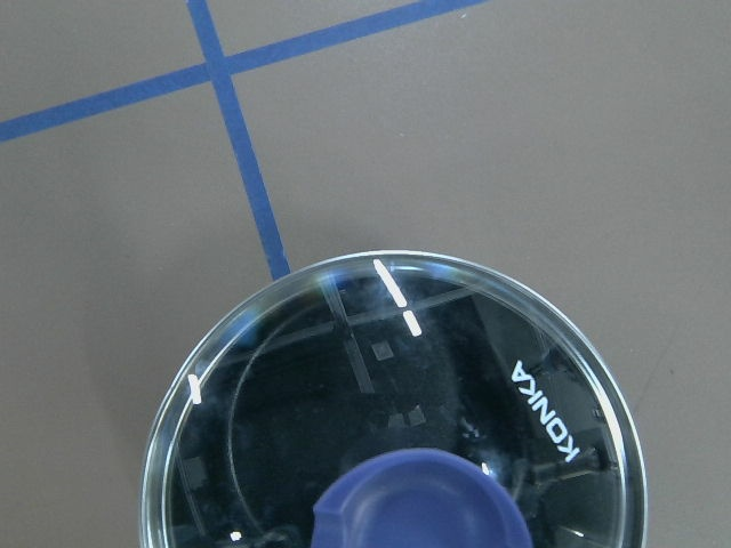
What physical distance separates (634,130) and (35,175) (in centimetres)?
31.6

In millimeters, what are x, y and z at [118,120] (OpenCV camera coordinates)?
(-128, -81, 274)

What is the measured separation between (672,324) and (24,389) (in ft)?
1.112

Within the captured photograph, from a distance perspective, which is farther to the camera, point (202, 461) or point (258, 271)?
point (258, 271)

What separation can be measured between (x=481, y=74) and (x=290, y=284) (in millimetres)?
154

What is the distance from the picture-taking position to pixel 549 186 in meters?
0.283

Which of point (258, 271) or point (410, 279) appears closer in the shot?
point (410, 279)

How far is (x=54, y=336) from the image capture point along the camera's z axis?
10.60 inches

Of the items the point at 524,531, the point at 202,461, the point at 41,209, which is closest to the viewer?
the point at 524,531

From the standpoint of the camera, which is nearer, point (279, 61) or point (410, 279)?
point (410, 279)

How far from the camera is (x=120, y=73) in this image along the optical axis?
27.5cm

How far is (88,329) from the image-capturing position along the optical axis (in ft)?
0.886

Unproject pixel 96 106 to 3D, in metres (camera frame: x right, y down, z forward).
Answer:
(-0.139, -0.088, 0.274)

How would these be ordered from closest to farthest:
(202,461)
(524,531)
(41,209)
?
(524,531), (202,461), (41,209)

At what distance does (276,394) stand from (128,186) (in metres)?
0.133

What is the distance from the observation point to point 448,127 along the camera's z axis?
28.1 cm

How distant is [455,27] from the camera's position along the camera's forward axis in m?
0.283

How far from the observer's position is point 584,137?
284mm

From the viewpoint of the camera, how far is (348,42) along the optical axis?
281mm

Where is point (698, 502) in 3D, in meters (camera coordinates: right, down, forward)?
(0.177, 0.121, 0.281)

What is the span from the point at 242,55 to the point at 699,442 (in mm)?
318

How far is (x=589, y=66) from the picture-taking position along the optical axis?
0.286 m

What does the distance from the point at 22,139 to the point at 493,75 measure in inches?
9.78
